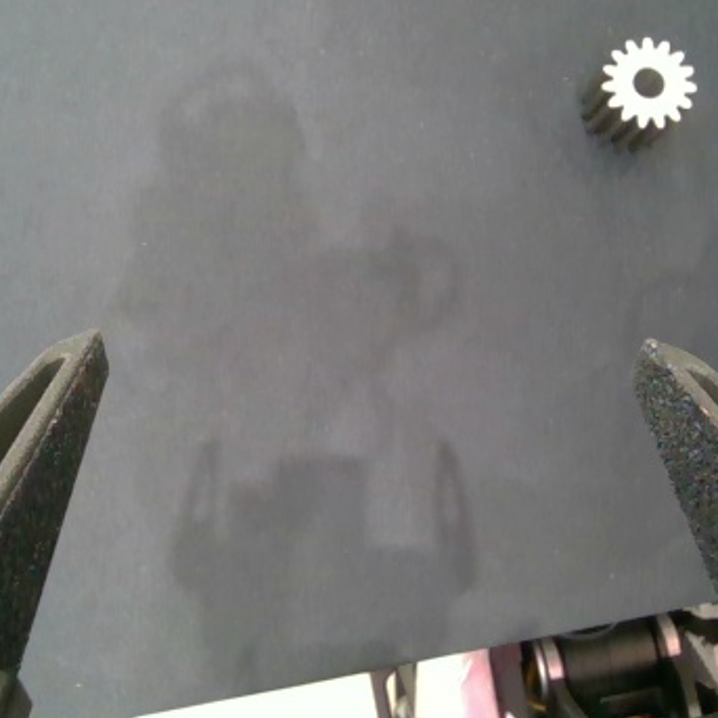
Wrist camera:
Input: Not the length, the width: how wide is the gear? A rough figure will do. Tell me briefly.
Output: roughly 40 millimeters
